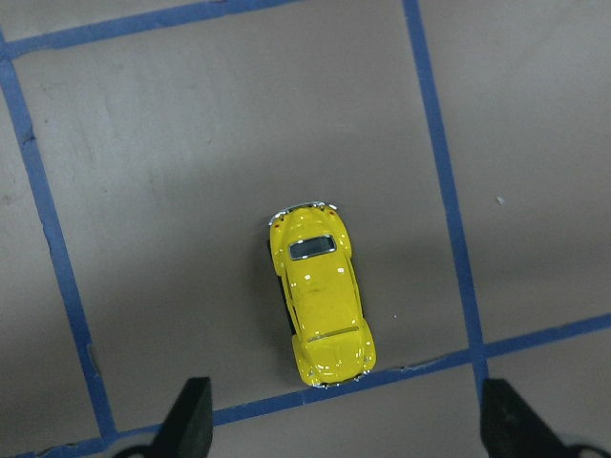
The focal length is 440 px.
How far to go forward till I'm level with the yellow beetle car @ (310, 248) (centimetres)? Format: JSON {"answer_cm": 8.0}
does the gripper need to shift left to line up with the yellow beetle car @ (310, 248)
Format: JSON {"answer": true}
